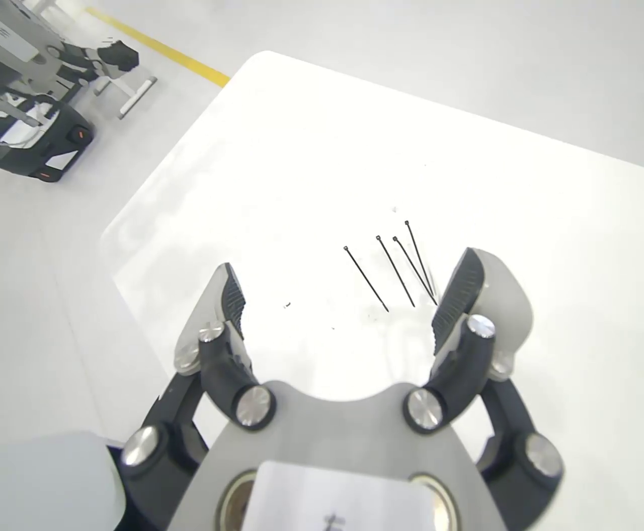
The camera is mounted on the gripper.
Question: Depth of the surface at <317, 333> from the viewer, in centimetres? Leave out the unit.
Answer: 30.1

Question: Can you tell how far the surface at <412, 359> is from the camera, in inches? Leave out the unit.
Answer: 10.3

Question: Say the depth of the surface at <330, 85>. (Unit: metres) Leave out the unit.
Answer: 0.435

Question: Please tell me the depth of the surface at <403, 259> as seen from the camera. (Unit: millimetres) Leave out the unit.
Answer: 298

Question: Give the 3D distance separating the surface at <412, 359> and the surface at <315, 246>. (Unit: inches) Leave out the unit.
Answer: 7.8

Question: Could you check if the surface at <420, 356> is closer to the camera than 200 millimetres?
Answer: nope

